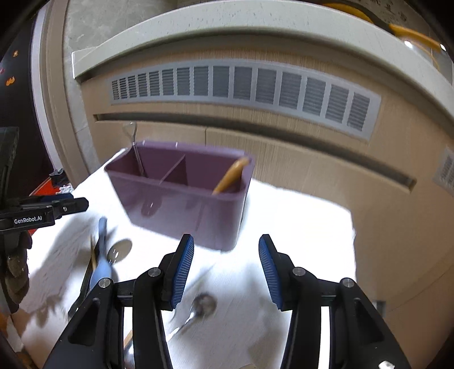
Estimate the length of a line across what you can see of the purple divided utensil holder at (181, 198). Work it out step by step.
True span ≈ 13.3 cm
Edges: (163, 235), (184, 143)
Span in the image = √((184 − 163)² + (235 − 143)²) = 94 px
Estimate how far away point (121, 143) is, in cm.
44.6
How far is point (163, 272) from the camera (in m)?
0.08
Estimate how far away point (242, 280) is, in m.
0.20
